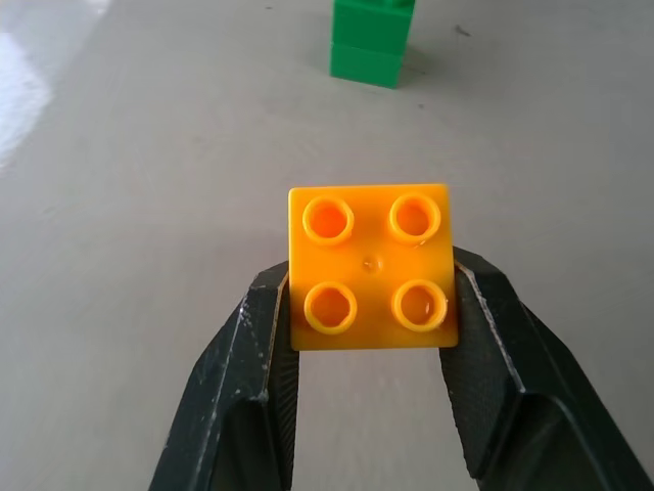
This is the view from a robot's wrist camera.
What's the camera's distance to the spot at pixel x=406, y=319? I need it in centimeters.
7.8 centimeters
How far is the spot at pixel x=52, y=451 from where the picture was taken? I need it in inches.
5.0 inches
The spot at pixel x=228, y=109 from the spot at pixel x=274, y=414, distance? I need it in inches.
6.1 inches
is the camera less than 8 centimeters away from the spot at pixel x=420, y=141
no
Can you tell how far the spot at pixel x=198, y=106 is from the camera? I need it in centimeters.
18.4 centimeters
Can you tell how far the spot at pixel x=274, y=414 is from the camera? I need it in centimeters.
6.2 centimeters
